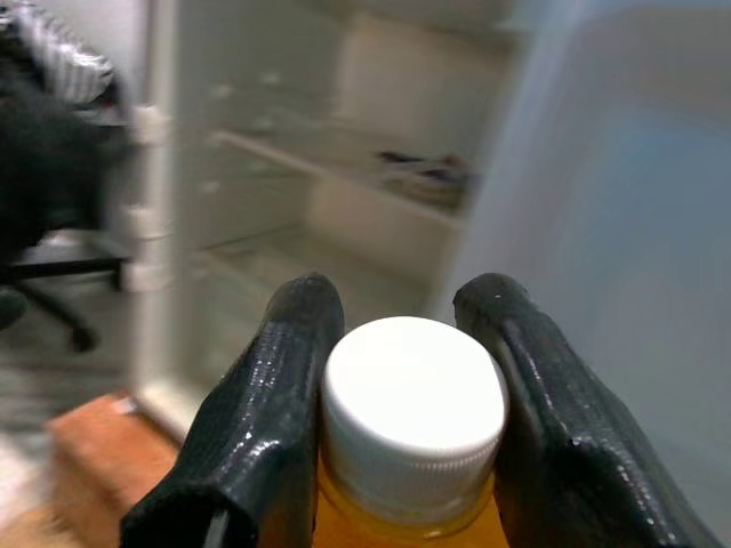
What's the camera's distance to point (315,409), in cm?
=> 6.4 centimetres
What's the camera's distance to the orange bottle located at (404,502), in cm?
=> 6.4 centimetres
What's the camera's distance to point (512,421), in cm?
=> 6.5 centimetres
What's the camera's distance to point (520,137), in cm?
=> 21.4 centimetres
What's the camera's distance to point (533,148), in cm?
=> 22.1 centimetres
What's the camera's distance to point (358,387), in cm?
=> 6.6 centimetres
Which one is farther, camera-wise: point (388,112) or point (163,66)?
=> point (388,112)
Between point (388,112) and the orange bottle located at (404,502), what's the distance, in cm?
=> 78.4 centimetres
